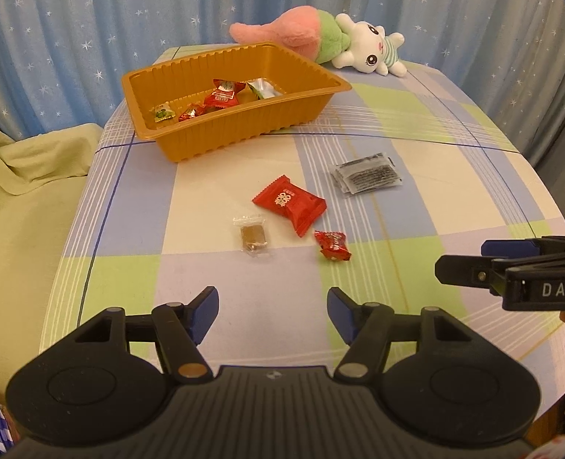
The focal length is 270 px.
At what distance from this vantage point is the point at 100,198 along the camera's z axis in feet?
0.888

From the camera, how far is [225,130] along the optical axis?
29.2 cm

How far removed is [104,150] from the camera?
31.7 cm

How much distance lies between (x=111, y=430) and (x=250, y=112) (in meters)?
0.302

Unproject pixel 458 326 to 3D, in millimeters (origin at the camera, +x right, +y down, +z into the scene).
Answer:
(58, 32, 73)

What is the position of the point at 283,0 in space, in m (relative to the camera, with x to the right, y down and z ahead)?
(0.010, -0.665, 0.594)

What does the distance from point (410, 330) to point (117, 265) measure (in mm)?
248

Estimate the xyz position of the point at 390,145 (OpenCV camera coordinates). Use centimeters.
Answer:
(15.8, -12.2, 36.6)

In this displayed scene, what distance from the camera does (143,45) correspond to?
588mm

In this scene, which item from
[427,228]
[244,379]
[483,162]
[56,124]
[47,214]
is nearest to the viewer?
[244,379]

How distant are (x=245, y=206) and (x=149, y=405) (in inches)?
9.59

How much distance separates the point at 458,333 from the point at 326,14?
1.956 ft

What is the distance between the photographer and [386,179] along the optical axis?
29.9 centimetres

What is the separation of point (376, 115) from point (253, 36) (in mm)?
312

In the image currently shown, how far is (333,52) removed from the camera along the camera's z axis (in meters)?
0.455

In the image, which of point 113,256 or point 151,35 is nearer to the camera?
point 113,256

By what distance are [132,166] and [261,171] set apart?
6.45 inches

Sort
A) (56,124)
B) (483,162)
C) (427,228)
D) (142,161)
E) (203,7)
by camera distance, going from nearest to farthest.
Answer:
(427,228)
(142,161)
(483,162)
(203,7)
(56,124)

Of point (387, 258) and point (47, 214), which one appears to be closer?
point (387, 258)

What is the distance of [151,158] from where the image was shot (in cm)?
31.2

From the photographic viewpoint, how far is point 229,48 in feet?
1.256

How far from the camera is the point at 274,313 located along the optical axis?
21.9 cm

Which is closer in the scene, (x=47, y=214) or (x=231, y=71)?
(x=231, y=71)
